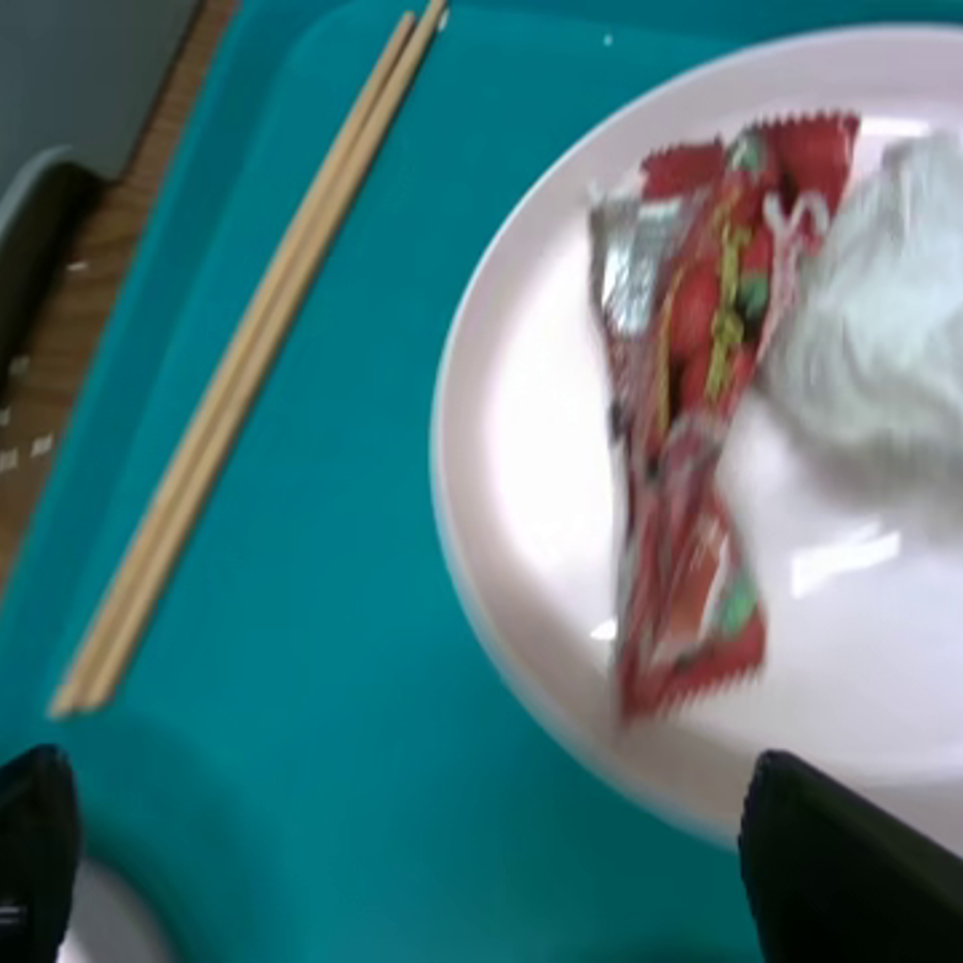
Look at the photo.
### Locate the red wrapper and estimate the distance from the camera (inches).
column 696, row 402, 7.5 in

